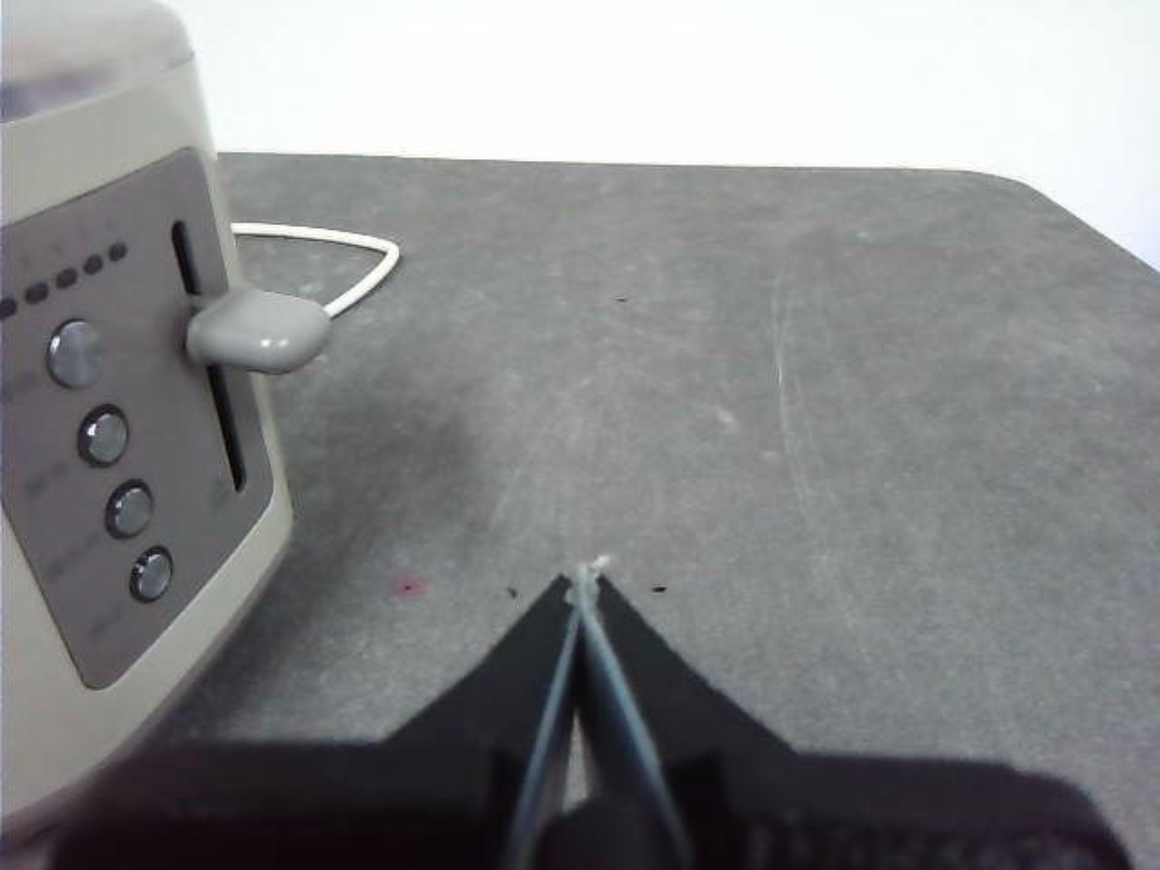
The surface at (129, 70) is 18 cm above the work surface.
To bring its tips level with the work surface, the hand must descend 12 cm.
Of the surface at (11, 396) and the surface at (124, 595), the surface at (11, 396) is higher.
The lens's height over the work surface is 21 cm.
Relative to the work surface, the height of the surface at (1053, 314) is 0 cm.
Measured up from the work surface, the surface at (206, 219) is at 14 cm.
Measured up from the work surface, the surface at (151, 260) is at 14 cm.
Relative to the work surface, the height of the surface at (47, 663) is 6 cm.
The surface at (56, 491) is 10 cm above the work surface.
